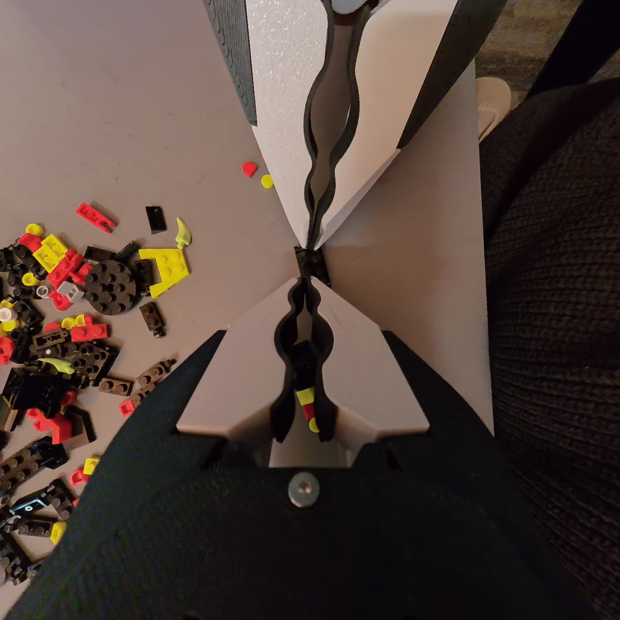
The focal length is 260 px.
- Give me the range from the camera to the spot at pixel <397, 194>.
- 168 mm
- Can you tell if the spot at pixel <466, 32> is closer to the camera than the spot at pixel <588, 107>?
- Yes
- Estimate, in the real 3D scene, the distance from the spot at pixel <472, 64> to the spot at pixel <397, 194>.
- 107 mm
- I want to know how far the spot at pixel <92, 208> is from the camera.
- 164 mm
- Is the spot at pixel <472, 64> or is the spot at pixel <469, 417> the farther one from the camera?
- The spot at pixel <472, 64>
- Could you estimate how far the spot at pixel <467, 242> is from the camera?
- 165 mm
